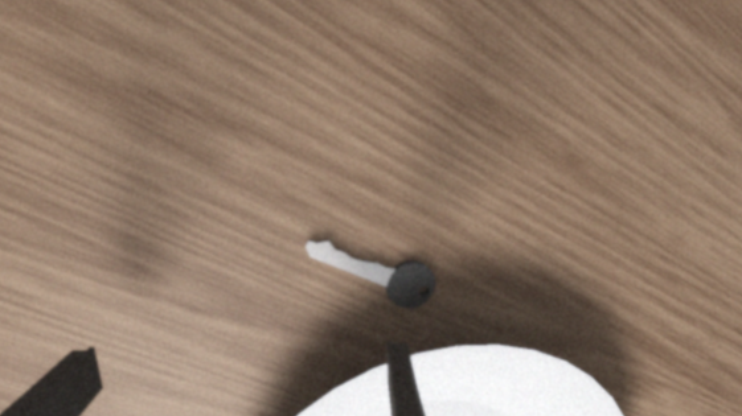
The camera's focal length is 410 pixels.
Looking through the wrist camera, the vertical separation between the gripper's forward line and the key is 1 cm up.
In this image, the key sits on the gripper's right.
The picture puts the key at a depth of 15 cm.
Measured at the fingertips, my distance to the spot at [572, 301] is 13 cm.
